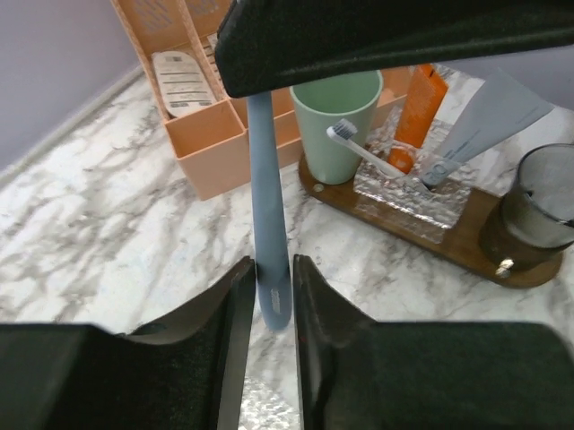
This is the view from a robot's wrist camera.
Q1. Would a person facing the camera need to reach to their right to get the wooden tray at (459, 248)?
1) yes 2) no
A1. 2) no

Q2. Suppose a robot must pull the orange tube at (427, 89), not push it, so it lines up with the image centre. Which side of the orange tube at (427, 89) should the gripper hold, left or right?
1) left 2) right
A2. 1) left

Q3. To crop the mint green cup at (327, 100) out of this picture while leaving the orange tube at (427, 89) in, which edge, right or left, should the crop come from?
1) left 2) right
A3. 1) left

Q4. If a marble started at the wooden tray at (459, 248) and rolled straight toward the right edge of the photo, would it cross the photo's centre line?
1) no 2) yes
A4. 1) no

